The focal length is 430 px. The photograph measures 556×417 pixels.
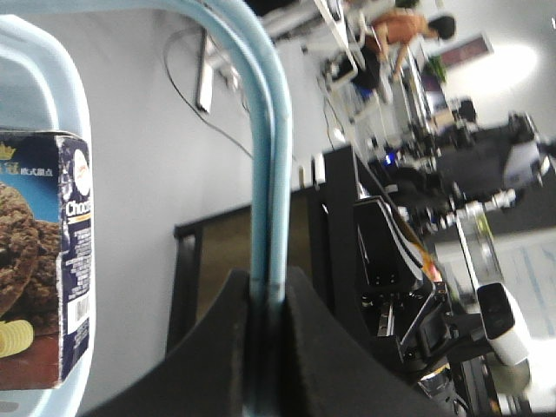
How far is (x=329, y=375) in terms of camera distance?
6.9cm

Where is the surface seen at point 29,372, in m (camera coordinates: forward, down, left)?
(0.206, 0.087, 0.113)

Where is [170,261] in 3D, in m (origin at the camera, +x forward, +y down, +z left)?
(1.458, 0.242, 0.328)

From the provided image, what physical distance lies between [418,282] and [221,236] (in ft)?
3.828

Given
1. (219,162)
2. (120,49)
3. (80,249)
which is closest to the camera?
(80,249)

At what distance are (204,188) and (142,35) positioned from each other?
631 millimetres

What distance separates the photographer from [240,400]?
6.6 cm

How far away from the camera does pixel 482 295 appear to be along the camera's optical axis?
0.306m

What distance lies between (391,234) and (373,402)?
0.262m

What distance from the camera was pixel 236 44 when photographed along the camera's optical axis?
0.090 metres

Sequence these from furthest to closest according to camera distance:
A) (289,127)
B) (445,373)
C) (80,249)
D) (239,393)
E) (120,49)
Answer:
(120,49) → (445,373) → (80,249) → (289,127) → (239,393)

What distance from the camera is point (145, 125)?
1498 mm

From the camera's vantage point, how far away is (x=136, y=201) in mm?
1383

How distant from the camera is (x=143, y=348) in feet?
4.255

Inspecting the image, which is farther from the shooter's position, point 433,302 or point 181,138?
point 181,138

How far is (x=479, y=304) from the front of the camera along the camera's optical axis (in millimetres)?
303

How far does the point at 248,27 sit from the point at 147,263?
1.360 metres

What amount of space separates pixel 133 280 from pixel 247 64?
132.3 cm

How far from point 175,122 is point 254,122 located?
1.623 m

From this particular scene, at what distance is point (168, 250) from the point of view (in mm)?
1458

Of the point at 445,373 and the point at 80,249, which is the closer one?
the point at 80,249

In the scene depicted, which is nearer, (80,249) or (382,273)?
(80,249)

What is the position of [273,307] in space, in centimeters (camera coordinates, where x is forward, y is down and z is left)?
(9.5, 2.6, -0.1)
